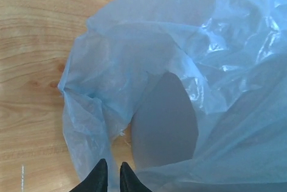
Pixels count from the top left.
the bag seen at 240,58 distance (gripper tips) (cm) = 13.1
